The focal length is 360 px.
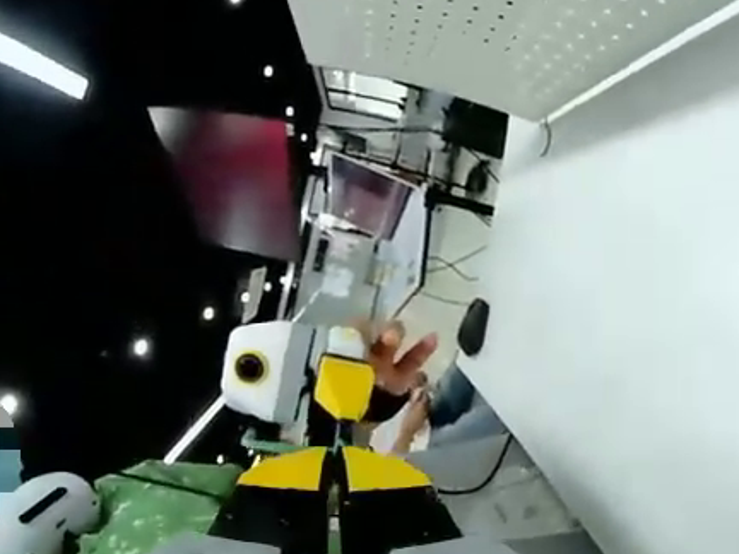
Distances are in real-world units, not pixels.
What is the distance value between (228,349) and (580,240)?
37.2cm

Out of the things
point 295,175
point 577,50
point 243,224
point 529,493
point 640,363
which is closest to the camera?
point 640,363

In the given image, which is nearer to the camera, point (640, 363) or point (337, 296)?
point (640, 363)

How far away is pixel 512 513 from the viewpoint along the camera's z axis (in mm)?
323

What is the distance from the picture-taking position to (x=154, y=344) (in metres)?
3.389

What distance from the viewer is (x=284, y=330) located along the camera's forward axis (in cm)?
25.9

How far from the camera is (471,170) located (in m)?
3.521

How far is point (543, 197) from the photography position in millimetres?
467

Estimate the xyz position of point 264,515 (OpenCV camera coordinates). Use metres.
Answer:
(-0.022, 0.052, 0.064)

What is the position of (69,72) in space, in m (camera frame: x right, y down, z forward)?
(-1.402, -1.007, 1.065)

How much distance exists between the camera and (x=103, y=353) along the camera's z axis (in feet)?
8.639

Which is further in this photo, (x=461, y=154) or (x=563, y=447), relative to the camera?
(x=461, y=154)

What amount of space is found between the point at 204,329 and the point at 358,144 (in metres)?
3.047

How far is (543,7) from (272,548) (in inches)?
15.31

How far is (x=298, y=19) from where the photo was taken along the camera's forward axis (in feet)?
1.131

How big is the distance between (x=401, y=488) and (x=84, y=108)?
3.025m

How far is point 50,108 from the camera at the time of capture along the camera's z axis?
1.520 m

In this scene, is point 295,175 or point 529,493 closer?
point 529,493

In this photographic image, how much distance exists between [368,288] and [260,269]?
1.908 m

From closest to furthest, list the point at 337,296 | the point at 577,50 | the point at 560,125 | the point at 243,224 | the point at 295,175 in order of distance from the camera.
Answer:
1. the point at 577,50
2. the point at 560,125
3. the point at 295,175
4. the point at 243,224
5. the point at 337,296

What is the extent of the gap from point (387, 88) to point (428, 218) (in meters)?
5.467

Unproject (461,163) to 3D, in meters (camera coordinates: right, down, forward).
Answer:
(1.099, -1.338, 4.046)

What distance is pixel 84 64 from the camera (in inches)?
65.44
